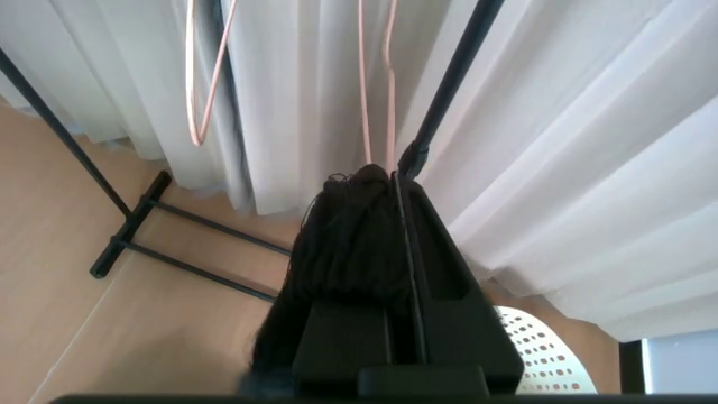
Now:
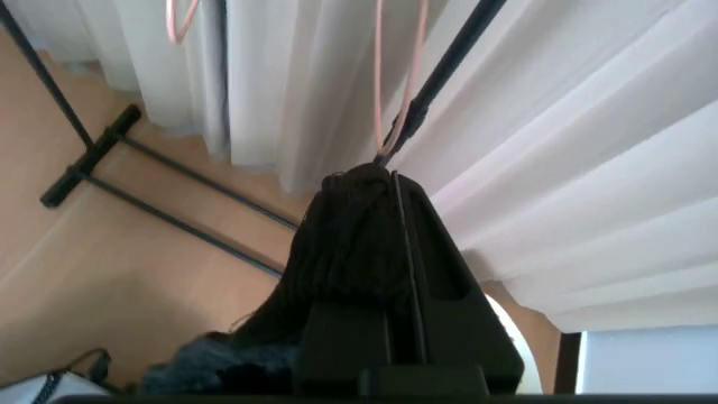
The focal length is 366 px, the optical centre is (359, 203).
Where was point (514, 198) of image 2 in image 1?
[537, 211]
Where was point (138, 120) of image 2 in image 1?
[169, 185]
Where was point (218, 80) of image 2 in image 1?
[235, 139]
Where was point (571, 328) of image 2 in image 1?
[627, 336]
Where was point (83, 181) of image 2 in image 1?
[126, 249]
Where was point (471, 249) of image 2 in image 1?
[506, 266]
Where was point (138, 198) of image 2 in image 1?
[175, 258]
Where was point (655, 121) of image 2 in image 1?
[665, 119]
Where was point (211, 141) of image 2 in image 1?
[234, 196]
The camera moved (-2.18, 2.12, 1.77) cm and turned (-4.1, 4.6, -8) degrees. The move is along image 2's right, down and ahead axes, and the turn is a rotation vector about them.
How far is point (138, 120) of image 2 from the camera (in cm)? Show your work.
Same point in image 1: (169, 185)
Lens distortion: small
Without the rotation = (169, 185) rotated by (4.1, -4.6, 8) degrees = (135, 127)
Parallax in y = 127 - 120 = 7 px, too small to triangulate
Estimated depth ≈ 123.3 cm
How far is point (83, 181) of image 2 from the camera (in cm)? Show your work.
Same point in image 1: (126, 249)
Lens distortion: small
Without the rotation = (126, 249) rotated by (4.1, -4.6, 8) degrees = (81, 188)
Parallax in y = 188 - 181 = 7 px, too small to triangulate
Estimated depth ≈ 111.0 cm
